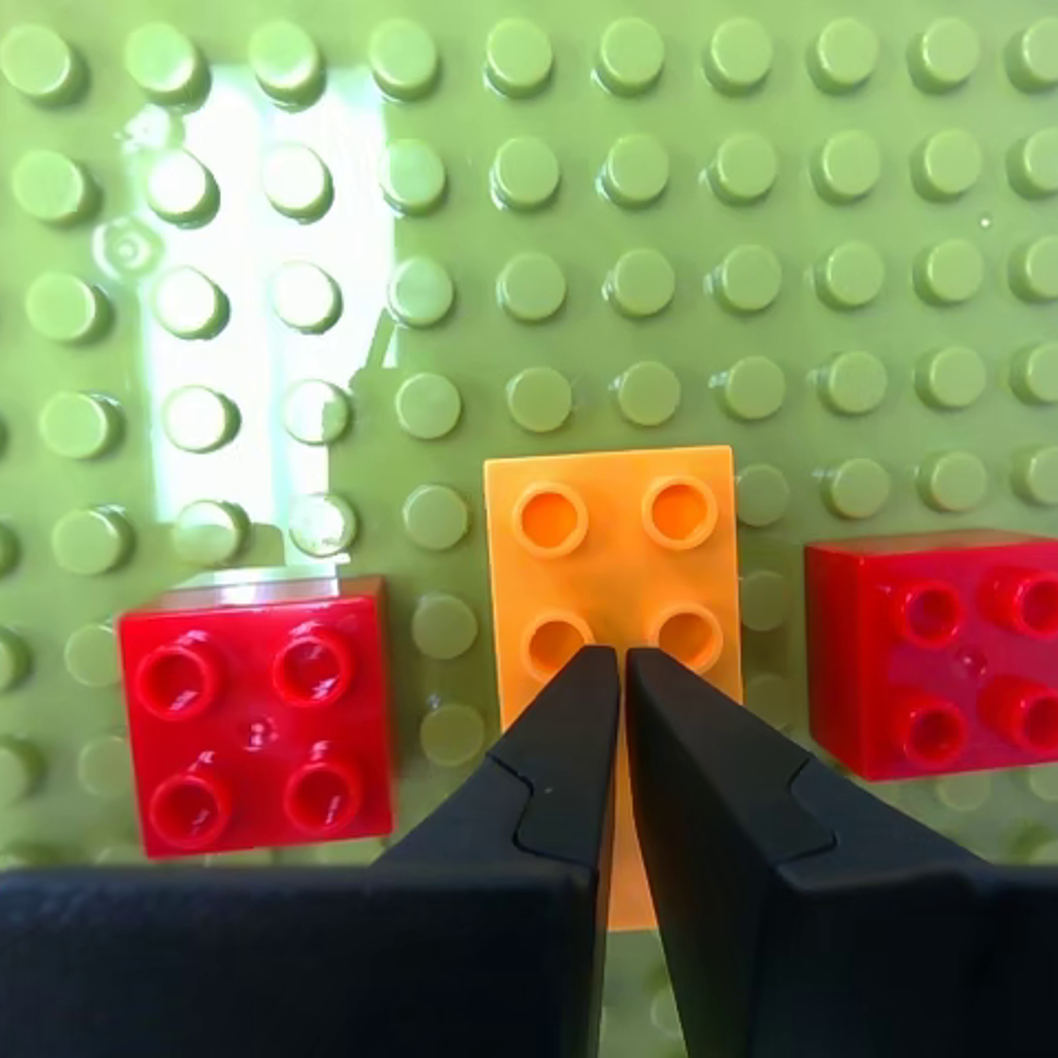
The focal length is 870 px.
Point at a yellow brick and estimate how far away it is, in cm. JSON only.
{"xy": [613, 516], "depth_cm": 11.1}
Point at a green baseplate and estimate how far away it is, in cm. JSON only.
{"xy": [715, 219], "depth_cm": 12.6}
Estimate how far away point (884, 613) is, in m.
0.12
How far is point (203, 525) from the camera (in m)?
0.12
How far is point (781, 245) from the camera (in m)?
0.13
